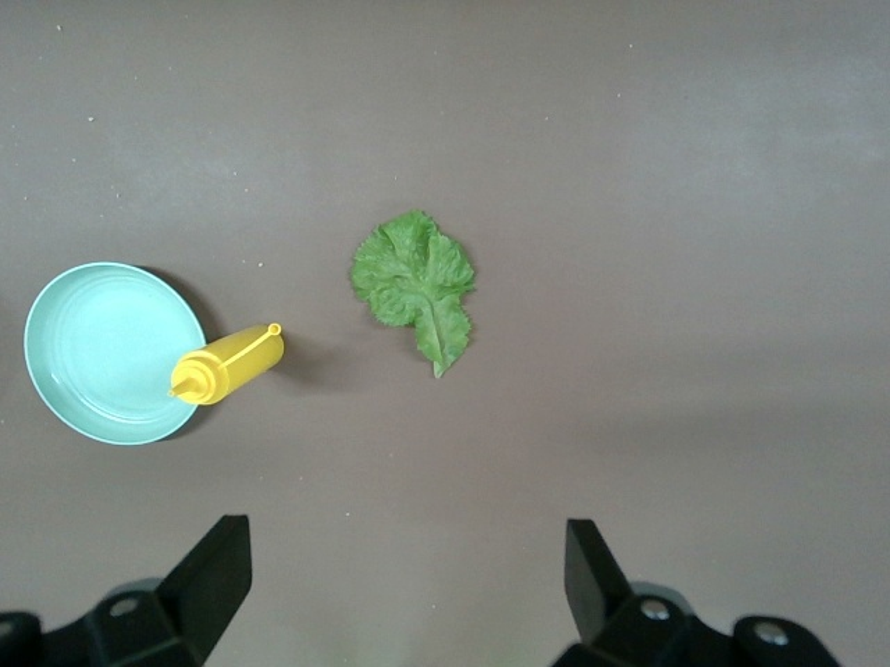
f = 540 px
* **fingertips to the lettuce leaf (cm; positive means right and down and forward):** -2, -8, 40
